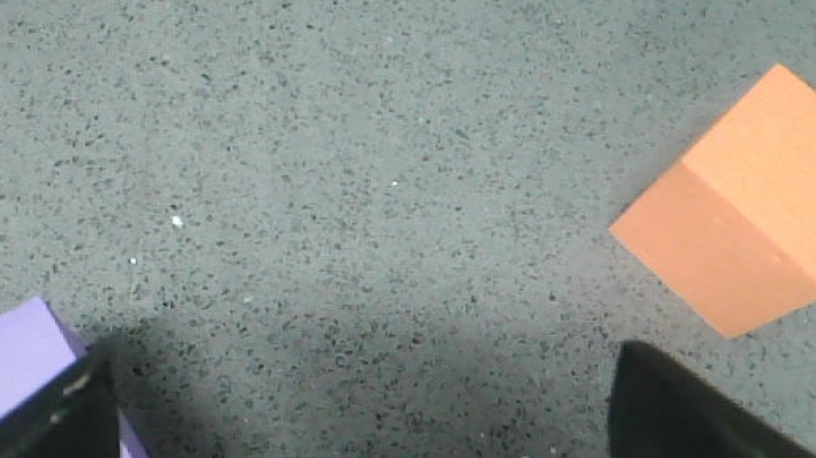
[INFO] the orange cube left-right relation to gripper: Right
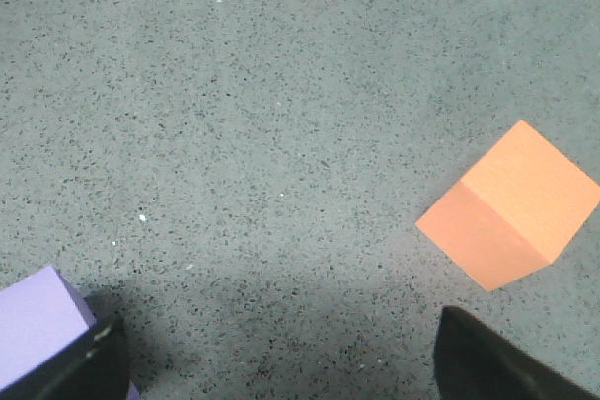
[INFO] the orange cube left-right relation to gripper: Right
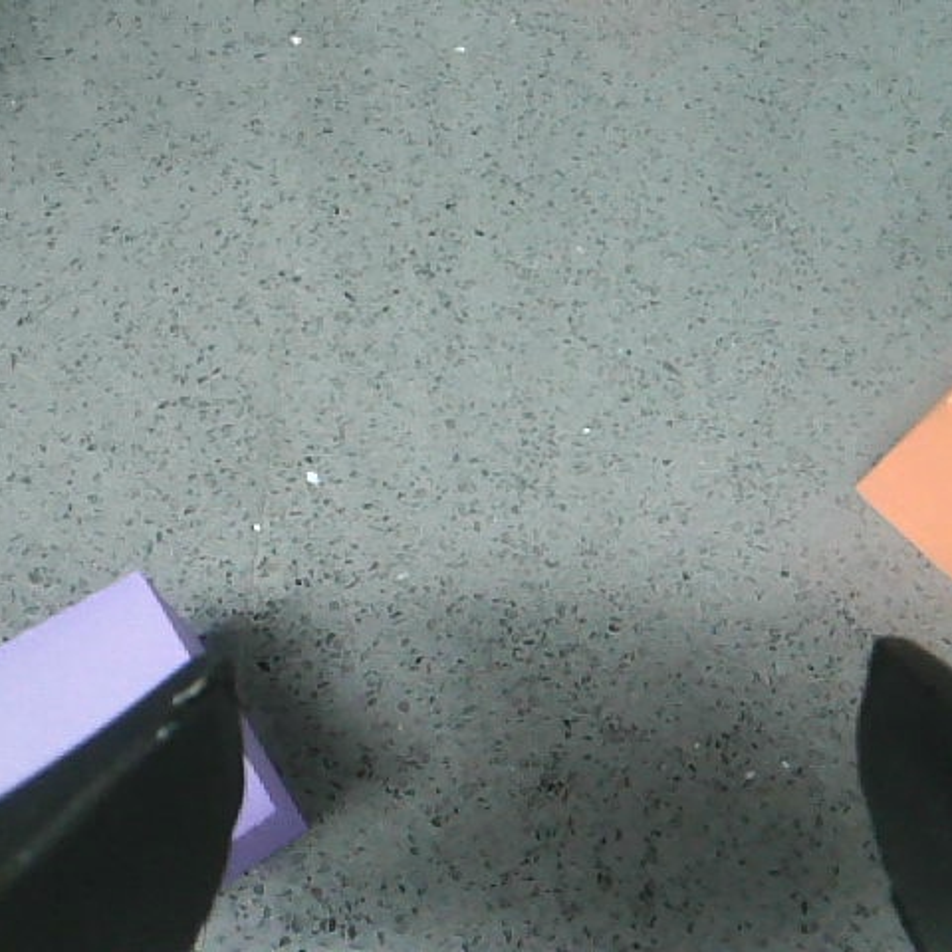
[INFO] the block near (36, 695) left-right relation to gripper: Left
